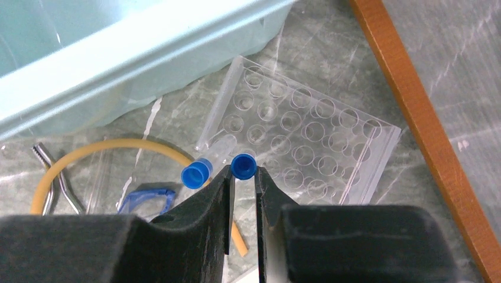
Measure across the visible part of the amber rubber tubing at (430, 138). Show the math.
Real size: about 2.2 cm
Edge pixels: (418, 144), (444, 132)
Size in the image = sqrt((444 - 418)^2 + (144 - 132)^2) = 29 px
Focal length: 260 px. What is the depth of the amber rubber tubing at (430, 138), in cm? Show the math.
Distance from the camera = focal length * real size / size in the image = 260 * 2.2 / 29 = 19.7 cm
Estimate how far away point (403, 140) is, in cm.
22.2
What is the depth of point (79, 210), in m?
0.22
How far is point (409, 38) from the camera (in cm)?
21.8
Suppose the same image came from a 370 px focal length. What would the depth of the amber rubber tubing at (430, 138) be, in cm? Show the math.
Distance from the camera = focal length * real size / size in the image = 370 * 2.2 / 29 = 28.1 cm
